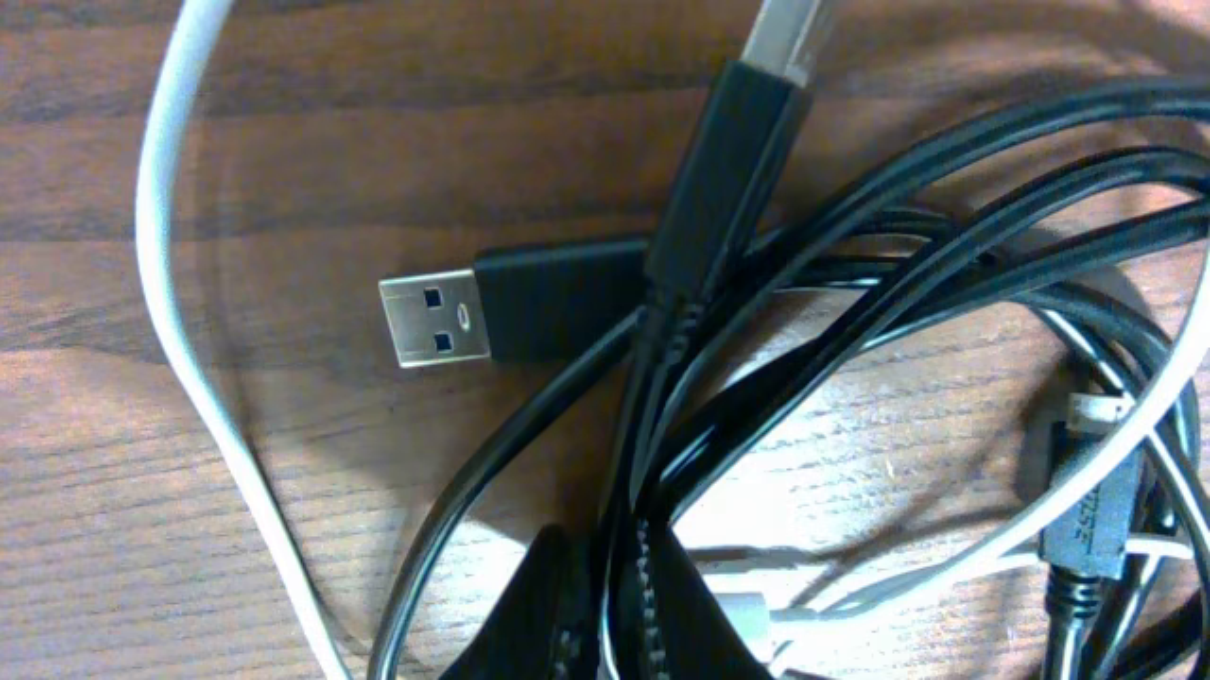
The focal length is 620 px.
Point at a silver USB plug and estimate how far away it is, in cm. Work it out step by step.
Position in the image: (430, 303)
Opposite edges: (390, 325), (483, 311)
Apparent span = sqrt((483 - 390)**2 + (325 - 311)**2) = 94 px
True span ~ 1.3 cm
Distance = focal length * true span / apparent span = 620 * 1.3 / 94 = 8.6 cm
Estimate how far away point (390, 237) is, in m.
0.078
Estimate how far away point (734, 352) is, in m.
0.085
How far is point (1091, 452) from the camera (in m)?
0.086
